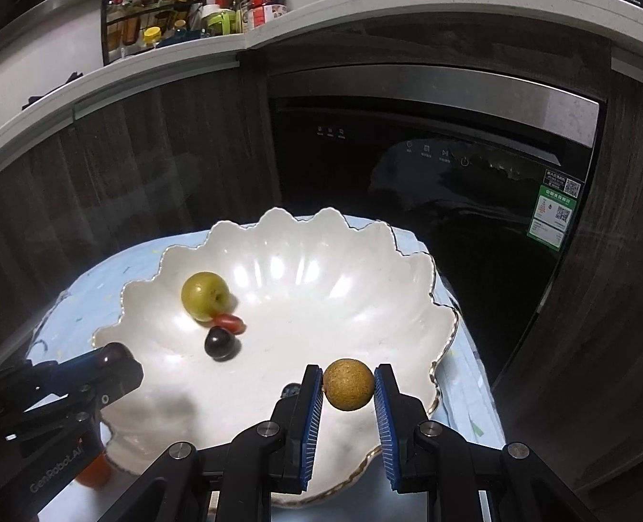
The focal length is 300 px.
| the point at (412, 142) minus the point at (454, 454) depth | 12 inches |
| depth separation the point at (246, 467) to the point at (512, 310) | 11 inches |
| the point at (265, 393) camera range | 8 inches |
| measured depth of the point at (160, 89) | 18 inches |
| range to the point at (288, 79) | 19 inches |
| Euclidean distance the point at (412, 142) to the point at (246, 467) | 15 inches |
